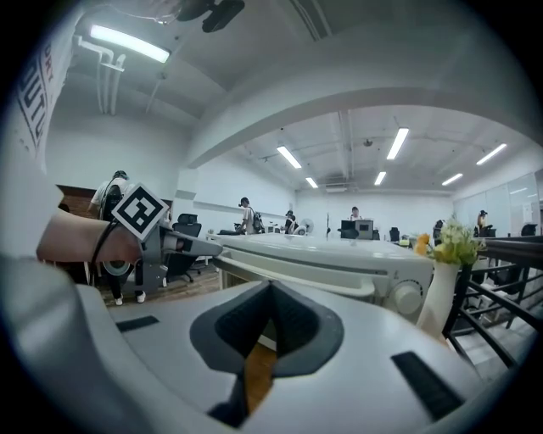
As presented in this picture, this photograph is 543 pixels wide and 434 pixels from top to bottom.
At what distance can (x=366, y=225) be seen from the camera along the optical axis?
8.098 feet

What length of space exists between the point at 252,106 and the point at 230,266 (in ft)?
5.920

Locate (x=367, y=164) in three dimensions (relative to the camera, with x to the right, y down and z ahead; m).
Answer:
(3.454, -1.963, 3.843)

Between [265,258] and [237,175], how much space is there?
367.1 cm

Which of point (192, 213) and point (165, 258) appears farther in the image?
point (192, 213)

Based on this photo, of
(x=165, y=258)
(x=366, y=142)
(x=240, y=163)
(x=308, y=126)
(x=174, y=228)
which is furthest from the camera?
(x=240, y=163)

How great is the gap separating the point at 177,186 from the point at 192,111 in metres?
1.579

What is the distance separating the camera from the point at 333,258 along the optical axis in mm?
170

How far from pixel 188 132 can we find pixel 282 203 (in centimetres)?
407.2

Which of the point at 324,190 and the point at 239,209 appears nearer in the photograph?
the point at 239,209

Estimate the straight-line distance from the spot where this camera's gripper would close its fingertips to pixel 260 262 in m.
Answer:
0.136

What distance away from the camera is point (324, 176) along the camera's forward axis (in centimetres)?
537.3

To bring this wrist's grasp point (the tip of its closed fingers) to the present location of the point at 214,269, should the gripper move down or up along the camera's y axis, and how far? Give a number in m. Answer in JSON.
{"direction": "down", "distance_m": 1.081}

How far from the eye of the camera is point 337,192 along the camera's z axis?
5.270 meters

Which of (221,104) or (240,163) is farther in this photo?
(240,163)

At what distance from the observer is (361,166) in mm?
4111

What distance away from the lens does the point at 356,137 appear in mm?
2766

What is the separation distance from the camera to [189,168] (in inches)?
88.70

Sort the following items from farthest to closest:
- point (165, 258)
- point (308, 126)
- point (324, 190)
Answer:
point (324, 190) → point (308, 126) → point (165, 258)

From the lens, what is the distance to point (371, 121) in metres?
2.101

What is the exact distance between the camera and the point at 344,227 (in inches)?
107.83

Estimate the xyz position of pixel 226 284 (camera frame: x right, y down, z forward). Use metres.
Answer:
(-0.122, 0.173, 0.298)

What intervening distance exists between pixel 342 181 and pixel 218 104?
5242mm

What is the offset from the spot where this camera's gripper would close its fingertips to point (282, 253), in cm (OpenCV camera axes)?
(2.2, 0.8, 10.9)

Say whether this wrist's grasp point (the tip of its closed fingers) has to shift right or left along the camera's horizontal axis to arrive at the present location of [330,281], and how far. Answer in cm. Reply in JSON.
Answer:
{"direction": "right", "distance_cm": 9.2}

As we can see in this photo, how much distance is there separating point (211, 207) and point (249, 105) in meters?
2.375

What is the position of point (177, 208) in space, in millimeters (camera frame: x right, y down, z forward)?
(-1967, -179, 2271)
